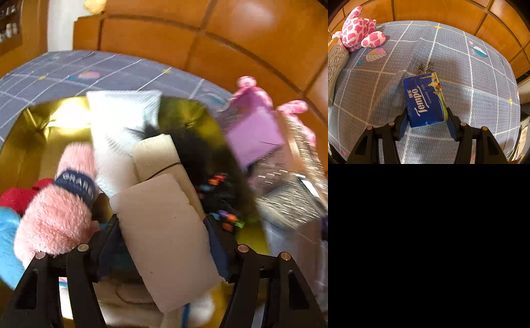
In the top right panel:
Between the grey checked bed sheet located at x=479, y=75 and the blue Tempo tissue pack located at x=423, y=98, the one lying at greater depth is the grey checked bed sheet.
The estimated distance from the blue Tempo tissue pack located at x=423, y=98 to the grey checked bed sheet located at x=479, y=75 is 16 cm.
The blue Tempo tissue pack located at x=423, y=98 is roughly 5 cm across.
